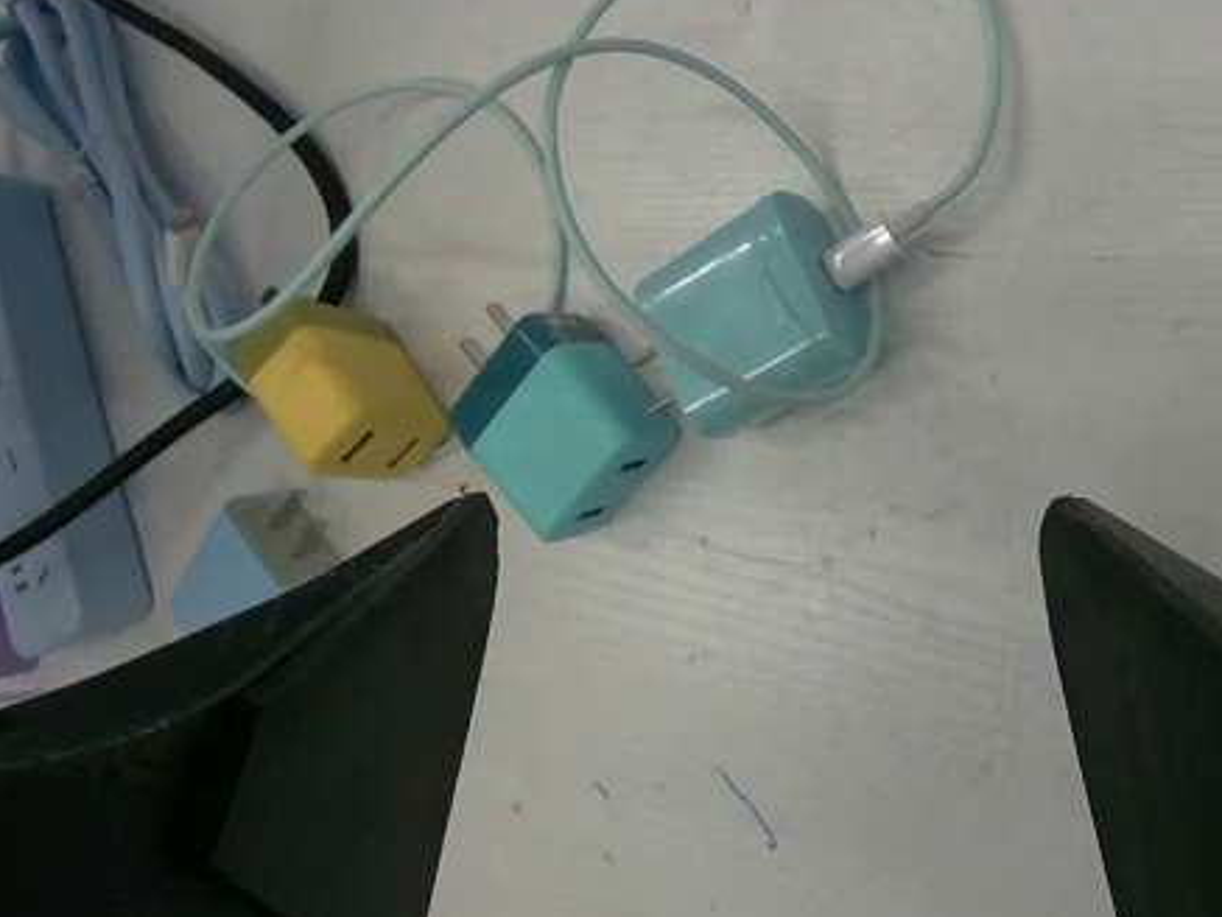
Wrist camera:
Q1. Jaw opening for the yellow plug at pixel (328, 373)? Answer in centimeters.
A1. about 3.9 cm

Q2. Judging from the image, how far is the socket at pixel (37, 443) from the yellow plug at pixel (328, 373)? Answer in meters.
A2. about 0.157 m

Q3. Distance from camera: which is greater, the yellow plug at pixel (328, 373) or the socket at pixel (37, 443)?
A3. the socket

